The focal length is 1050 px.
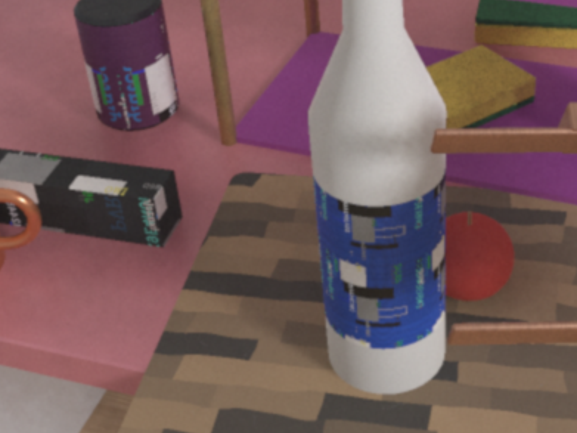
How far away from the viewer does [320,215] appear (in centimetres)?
60.1

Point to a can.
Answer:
(127, 55)

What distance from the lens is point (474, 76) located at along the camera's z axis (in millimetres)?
885

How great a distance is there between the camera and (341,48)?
542 millimetres

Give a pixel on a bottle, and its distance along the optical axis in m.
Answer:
[378,175], 0.555 m

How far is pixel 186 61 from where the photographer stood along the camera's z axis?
100.7 centimetres

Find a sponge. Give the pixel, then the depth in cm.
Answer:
(530, 24), 96.0 cm

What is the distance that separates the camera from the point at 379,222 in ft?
1.886

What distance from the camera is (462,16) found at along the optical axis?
1032mm

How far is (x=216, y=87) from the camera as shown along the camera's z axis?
0.854 m
